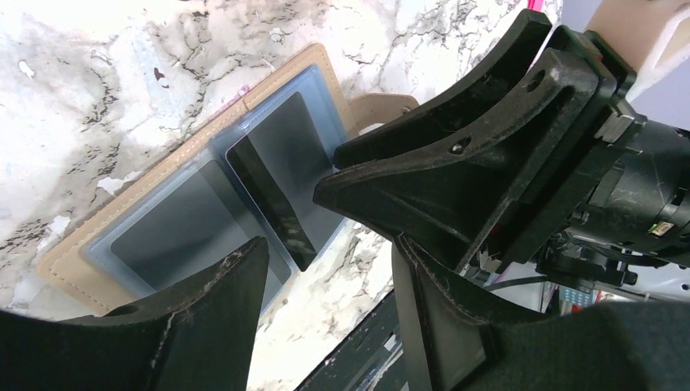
Quick check: how far is the surface at (436, 73) from the surface at (472, 118) in cm?
Answer: 13.5 cm
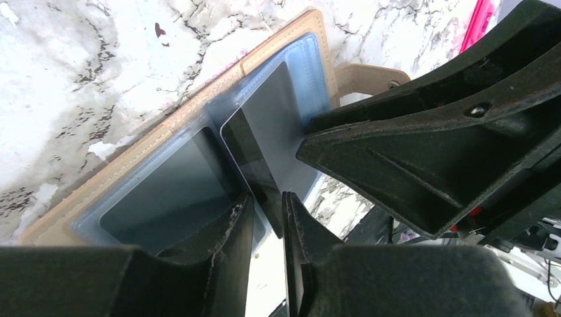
Quick check: how far is the surface at (361, 37) from the surface at (456, 168) in cm?
Answer: 11.3 cm
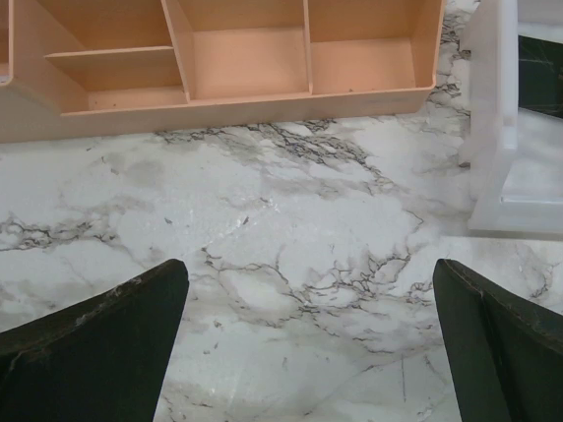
Quick check: how far is the surface at (493, 240) from the surface at (443, 192) in cm?
Answer: 5.1 cm
